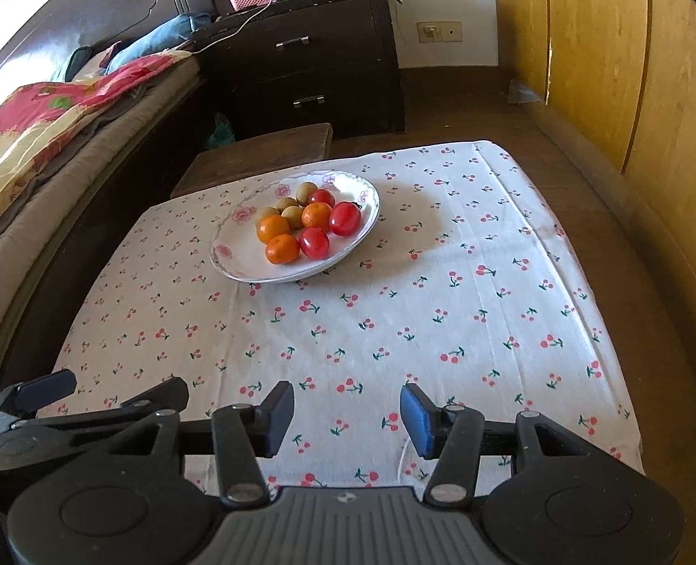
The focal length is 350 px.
Could you estimate how far the cherry-print tablecloth @ (x=459, y=312) is from the camera? (Unit: centimeters) Just the number.

27.0

Given the white flowered plate @ (x=236, y=266) and point (x=403, y=446), return the one farther from the camera.

white flowered plate @ (x=236, y=266)

Relative to the camera, is point (x=355, y=159) nearer than point (x=511, y=244)?

no

which one closer to camera, point (x=423, y=381) or point (x=220, y=116)?

point (x=423, y=381)

